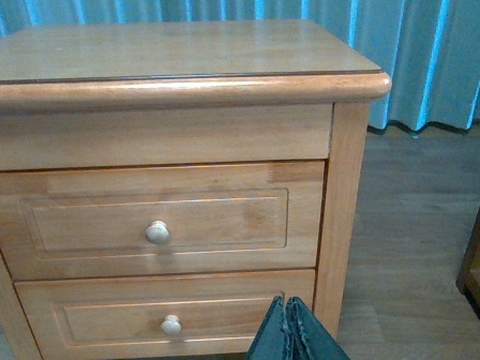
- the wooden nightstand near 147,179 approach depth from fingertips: 0.333 metres
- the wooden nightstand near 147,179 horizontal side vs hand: Left
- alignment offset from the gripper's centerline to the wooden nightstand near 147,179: Left: 0.110 metres / down: 0.128 metres
